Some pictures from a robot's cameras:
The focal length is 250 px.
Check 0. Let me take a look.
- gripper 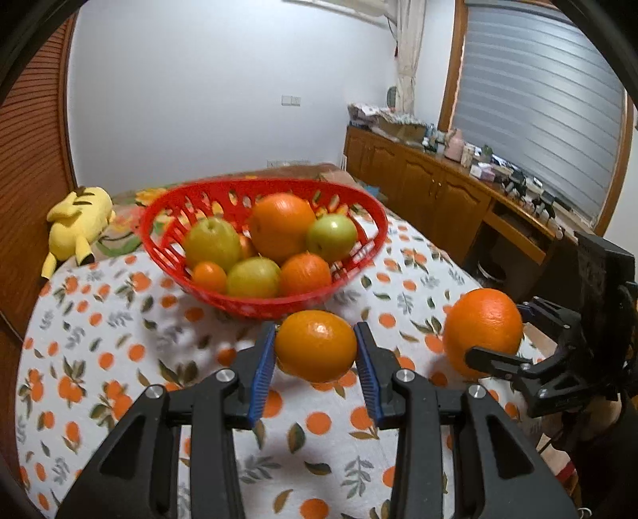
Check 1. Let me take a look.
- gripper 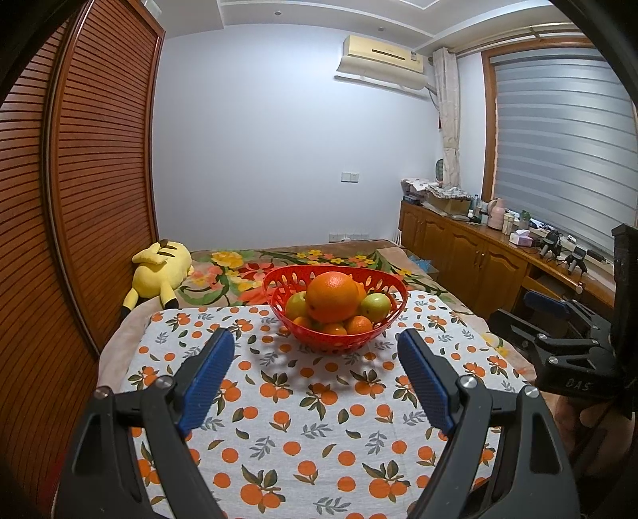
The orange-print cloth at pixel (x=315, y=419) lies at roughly 28.2 cm from the camera.
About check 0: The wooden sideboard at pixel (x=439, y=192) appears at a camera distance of 139.5 cm.
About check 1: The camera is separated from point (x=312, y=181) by 218.5 cm.
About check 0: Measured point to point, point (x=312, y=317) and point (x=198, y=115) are 207.6 cm apart.
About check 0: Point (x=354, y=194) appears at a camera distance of 29.5 cm.
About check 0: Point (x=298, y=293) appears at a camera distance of 20.2 cm.
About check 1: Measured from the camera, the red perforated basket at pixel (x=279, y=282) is 47.1 cm away.
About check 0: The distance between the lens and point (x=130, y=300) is 23.4 cm.
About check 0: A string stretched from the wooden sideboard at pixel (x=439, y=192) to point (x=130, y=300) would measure 162.5 cm.
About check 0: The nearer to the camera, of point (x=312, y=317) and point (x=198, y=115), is point (x=312, y=317).
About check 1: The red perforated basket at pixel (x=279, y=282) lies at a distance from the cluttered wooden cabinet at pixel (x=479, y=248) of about 155.3 cm.
